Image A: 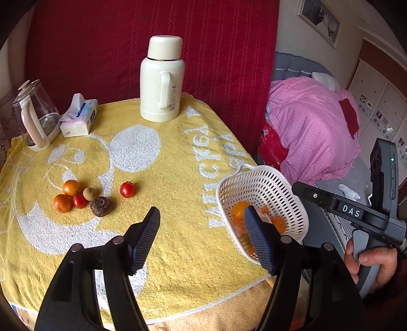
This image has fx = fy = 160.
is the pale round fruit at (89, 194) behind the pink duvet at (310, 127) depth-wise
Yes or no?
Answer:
no
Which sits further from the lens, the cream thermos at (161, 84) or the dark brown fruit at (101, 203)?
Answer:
the cream thermos
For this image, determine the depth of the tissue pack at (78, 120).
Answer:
31.5 cm
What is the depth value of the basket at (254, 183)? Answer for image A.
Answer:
32.1 cm
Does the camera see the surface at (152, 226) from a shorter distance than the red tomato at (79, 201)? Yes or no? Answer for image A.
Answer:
yes
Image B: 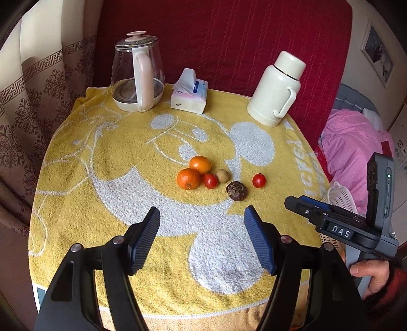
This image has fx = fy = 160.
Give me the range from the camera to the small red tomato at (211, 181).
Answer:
28.2 cm
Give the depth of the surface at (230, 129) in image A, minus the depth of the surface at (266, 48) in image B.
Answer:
45.8 cm
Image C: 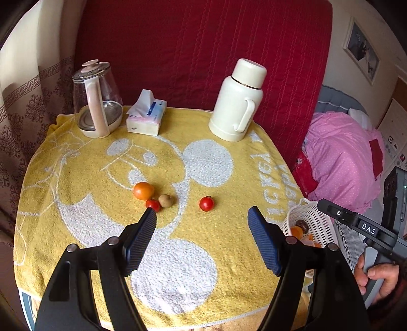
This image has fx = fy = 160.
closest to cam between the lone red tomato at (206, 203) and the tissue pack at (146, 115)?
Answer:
the lone red tomato
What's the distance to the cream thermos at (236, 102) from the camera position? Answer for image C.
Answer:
38.3 cm
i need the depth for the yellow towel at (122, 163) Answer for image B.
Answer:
28.2 cm
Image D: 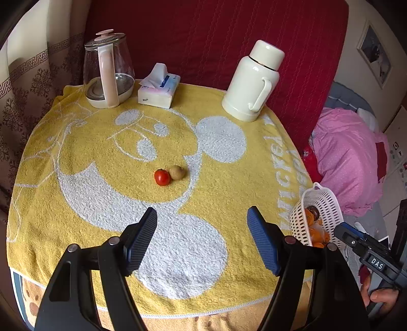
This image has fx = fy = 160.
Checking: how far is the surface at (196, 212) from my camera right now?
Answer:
26.6 cm
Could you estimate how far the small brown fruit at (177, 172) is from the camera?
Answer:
27.5 cm
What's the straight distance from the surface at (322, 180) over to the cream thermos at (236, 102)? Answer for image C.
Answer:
99.8 cm
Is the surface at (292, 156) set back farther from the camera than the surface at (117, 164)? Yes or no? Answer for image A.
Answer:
yes
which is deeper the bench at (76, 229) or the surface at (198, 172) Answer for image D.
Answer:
the surface at (198, 172)
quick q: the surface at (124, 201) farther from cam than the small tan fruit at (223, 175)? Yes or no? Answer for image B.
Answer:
no
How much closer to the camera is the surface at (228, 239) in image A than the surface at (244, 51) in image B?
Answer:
43.1 cm
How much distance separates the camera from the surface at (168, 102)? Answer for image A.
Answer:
39.6 cm
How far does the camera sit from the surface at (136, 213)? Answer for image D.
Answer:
23.6 cm
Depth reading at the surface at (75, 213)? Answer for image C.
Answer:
23.5 cm
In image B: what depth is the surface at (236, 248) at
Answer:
24.0 cm
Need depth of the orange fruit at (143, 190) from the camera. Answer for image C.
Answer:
28.2 cm
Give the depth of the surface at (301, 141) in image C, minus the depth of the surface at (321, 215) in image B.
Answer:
99.8 cm
